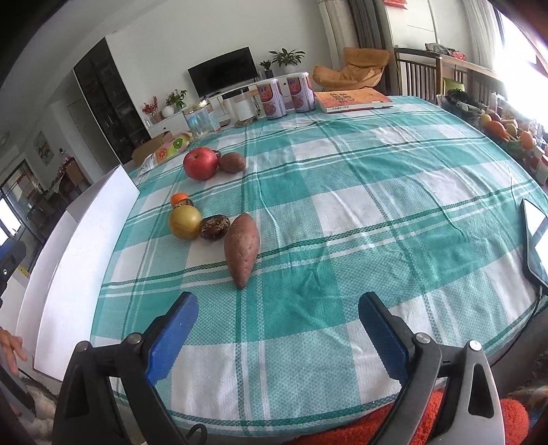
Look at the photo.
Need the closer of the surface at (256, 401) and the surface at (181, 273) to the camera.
the surface at (256, 401)
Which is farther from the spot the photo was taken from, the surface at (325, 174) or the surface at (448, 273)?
the surface at (325, 174)
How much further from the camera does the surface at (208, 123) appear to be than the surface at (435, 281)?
about 37.5 cm
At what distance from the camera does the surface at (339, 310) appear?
about 17.2 cm
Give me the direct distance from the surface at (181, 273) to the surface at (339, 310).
about 19.4 cm
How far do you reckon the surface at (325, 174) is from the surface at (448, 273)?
about 22.0 cm
